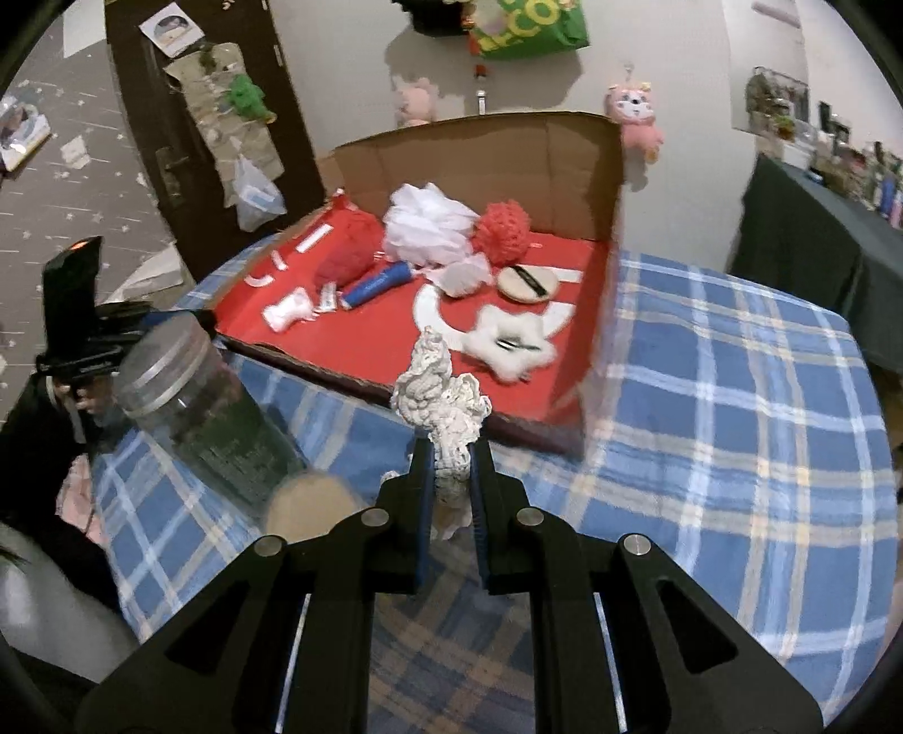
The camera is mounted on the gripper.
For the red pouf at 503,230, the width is 5.3 cm.
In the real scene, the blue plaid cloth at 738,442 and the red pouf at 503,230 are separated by 25.2 cm, point to point.
